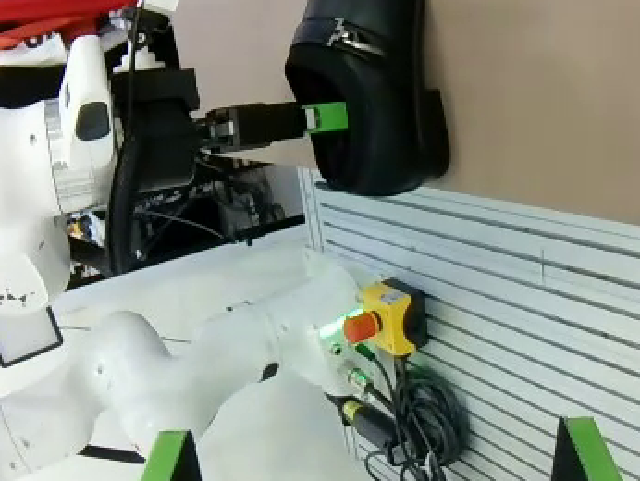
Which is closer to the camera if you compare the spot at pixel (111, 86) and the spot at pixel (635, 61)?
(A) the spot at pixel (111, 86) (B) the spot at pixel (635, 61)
B
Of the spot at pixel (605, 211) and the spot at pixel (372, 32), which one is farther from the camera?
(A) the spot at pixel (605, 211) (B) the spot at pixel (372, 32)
B
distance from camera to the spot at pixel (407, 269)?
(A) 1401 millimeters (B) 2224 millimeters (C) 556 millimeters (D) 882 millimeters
D
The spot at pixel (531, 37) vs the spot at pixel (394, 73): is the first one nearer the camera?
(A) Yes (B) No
A
